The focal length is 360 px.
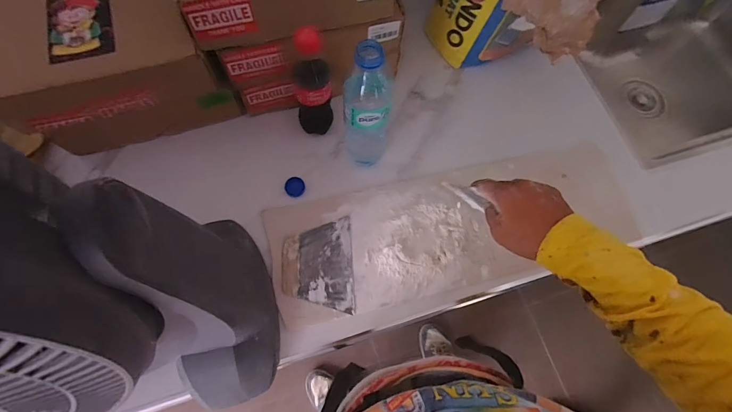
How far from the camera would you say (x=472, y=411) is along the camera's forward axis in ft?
0.887

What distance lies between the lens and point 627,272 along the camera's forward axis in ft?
1.022

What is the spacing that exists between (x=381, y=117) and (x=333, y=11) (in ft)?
0.533

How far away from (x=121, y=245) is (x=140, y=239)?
0.023 meters

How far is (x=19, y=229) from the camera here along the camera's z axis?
0.550ft

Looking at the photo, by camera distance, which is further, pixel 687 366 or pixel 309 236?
pixel 309 236

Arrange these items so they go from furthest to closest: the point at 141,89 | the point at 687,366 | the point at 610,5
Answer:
1. the point at 610,5
2. the point at 141,89
3. the point at 687,366

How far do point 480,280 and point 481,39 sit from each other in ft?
1.323

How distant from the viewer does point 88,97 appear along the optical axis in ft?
1.597

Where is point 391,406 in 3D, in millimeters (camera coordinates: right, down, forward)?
(21, 161, 287)

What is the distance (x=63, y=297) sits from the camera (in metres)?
0.175

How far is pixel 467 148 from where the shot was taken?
61.7 cm

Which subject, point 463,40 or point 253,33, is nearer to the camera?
point 253,33

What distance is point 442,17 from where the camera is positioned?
0.630 meters

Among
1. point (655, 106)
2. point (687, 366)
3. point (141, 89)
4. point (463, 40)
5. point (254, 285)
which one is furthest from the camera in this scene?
point (655, 106)

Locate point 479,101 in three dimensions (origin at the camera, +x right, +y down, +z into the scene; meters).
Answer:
(0.207, -0.190, 0.650)

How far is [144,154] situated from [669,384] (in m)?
0.765

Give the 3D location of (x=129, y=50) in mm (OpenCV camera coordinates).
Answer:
(-319, -210, 481)

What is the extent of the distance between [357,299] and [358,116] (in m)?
0.259

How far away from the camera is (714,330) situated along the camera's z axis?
28.1 centimetres

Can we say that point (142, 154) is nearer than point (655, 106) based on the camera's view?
Yes

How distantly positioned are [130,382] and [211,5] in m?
0.406

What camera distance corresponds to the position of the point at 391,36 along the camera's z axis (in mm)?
546
